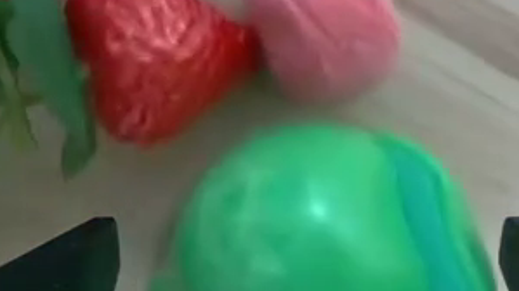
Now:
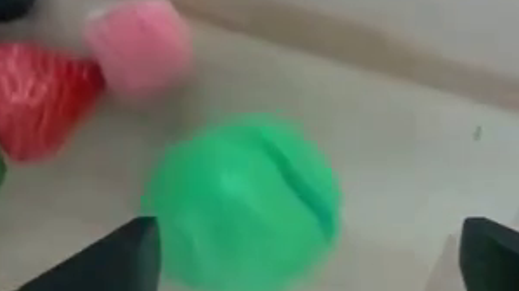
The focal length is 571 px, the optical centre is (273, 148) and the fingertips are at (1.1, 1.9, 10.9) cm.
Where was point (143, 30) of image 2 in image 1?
out of view
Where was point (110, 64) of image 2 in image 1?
[289, 36]
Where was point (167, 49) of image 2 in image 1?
[377, 31]
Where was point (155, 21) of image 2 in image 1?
out of view
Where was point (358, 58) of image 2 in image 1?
out of view
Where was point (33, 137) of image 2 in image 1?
[160, 108]
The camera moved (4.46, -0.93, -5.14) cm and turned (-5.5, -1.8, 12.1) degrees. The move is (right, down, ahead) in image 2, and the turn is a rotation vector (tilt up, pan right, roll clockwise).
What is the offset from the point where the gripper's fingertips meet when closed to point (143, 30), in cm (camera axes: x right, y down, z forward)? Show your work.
In image 1: out of view, so can't triangulate
Depth by eye ~ 15.1 cm
Right of the camera = (x - centre x) * depth / focal length = (143 - 273) * 15.1 / 571 = -3.4 cm
Down from the camera = (y - centre y) * depth / focal length = (30 - 148) * 15.1 / 571 = -3.1 cm
From the fingertips = (right, down, depth) - fingertips = (-3.4, -3.1, 15.1) - (1.1, 1.9, 10.9) = (-4.5, -5.0, 4.2) cm
If I closed now, would that point be between the fingertips? no
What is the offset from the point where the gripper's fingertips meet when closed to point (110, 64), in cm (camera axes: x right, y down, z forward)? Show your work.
In image 1: (289, 36)
Lens distortion: small
Without the rotation = (289, 36) rotated by (5.5, 1.8, -12.1) degrees = (277, -25)
Disparity in x = 277 - 110 = 167 px
Pixels from centre = 277 - 273 = 4 px
Depth = (focal length * move right - pixels from centre * move ahead) / disparity = (571 * 4.46 - 4 * (-5.14)) / 167 = (2546.66 - (-20.56)) / 167 = 2567.22 / 167 = 15.4 cm
Right of the camera = (x - centre x) * depth / focal length = (110 - 273) * 15.4 / 571 = -4.4 cm
Down from the camera = (y - centre y) * depth / focal length = (64 - 148) * 15.4 / 571 = -2.3 cm
From the fingertips = (right, down, depth) - fingertips = (-4.4, -2.3, 15.4) - (1.1, 1.9, 10.9) = (-5.5, -4.2, 4.5) cm
If I closed now, would that point be between the fingertips? no
